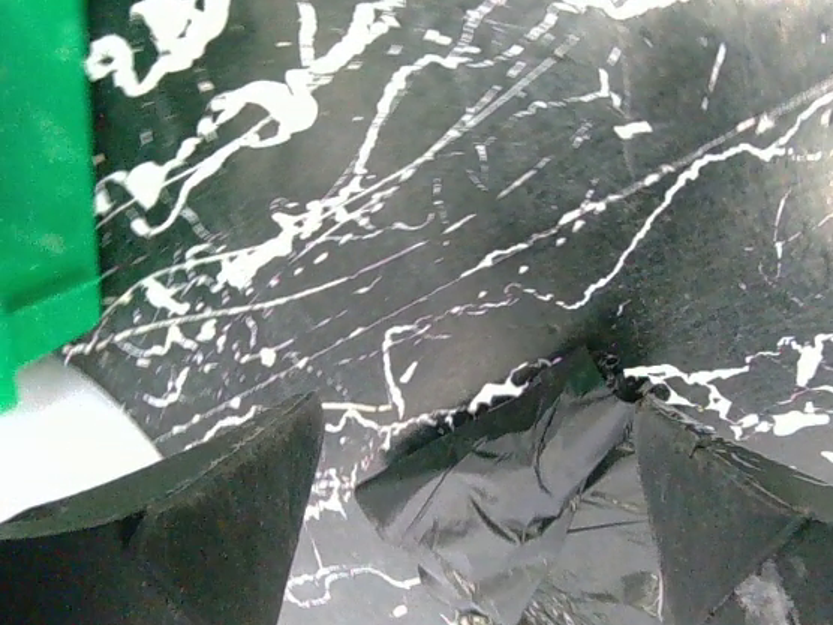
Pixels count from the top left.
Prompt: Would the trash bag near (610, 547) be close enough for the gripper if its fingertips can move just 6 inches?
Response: yes

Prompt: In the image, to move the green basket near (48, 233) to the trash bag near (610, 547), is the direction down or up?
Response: down

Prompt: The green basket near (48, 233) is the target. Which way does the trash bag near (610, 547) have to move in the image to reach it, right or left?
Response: left

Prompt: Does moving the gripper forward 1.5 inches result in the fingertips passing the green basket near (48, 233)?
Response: no

